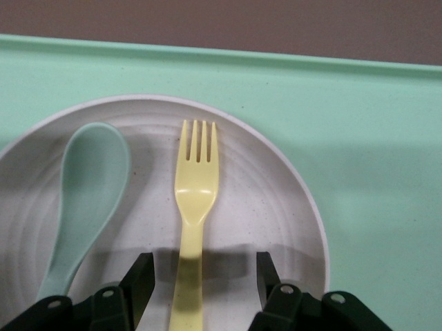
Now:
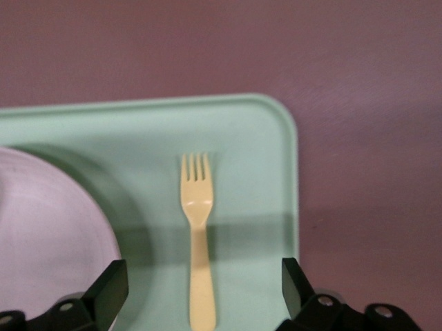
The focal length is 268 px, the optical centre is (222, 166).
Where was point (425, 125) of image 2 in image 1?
out of view
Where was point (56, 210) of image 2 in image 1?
[240, 200]
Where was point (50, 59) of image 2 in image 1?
[261, 11]
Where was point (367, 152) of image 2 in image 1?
out of view
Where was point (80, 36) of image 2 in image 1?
out of view
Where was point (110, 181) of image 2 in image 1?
[312, 168]
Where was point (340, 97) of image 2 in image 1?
out of view
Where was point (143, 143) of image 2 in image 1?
[360, 126]
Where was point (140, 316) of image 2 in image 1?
out of view
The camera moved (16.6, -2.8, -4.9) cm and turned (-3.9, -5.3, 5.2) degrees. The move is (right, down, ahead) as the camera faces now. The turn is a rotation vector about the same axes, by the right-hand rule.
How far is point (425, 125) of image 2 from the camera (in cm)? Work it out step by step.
Same point in image 1: out of view, so can't triangulate
Estimated depth ≈ 20.7 cm
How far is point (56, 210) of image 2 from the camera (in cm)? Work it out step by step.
Same point in image 1: (240, 200)
Lens distortion: small
Without the rotation = (240, 200) rotated by (3.9, 5.3, -5.2) degrees = (267, 179)
Shift in x = 267 − 56 = 211 px
Pixels from centre = 267 − 222 = 45 px
Depth = (focal length × move right − pixels from centre × move ahead) / shift = (268 × 16.6 − 45 × (-4.9)) / 211 = (4448.8 − (-220.5)) / 211 = 4669.3 / 211 = 22.1 cm
